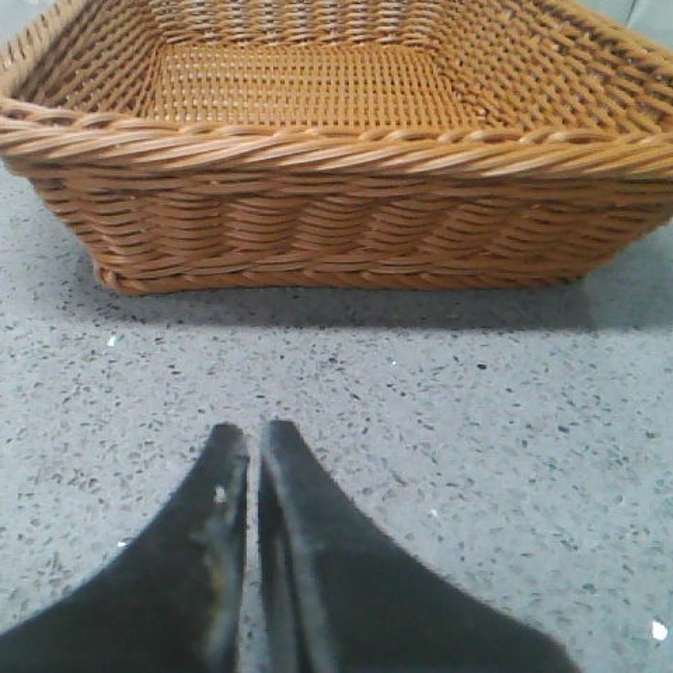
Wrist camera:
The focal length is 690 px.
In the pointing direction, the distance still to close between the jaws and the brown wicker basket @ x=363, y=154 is 8.0 cm.
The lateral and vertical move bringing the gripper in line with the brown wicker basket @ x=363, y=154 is 3.0 cm right and 4.7 cm up.
